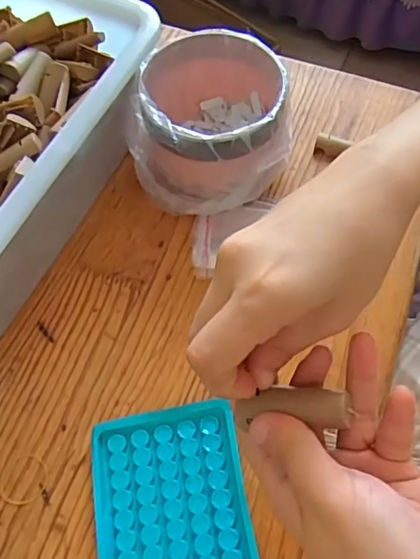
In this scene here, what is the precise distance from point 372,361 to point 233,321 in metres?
0.08

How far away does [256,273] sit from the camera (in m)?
0.21

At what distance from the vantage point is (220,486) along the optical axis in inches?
14.23

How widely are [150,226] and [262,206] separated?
95 millimetres

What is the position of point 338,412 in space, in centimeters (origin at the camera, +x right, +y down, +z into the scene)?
(5.7, 5.7, 24.1)

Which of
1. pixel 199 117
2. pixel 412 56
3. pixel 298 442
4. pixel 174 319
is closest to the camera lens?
pixel 298 442

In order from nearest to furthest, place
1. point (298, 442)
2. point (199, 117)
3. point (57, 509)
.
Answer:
point (298, 442), point (57, 509), point (199, 117)

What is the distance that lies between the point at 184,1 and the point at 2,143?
95.9cm

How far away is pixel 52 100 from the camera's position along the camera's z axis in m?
0.40

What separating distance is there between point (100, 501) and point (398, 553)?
0.701 feet

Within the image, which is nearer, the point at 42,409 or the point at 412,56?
the point at 42,409

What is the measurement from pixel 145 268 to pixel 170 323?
0.05 m

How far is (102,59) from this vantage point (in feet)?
1.31

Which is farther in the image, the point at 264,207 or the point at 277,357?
the point at 264,207

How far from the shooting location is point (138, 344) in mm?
409

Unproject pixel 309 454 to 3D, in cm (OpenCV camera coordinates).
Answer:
(4.1, 7.1, 22.8)

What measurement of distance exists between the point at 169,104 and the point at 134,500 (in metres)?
0.32

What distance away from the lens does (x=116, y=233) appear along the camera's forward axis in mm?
450

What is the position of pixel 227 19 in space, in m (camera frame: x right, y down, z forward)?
(0.040, -0.578, 1.171)

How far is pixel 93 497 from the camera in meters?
0.36

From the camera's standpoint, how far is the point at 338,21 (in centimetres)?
118.9

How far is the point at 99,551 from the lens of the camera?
1.149 ft

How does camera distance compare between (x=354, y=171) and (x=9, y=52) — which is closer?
(x=354, y=171)
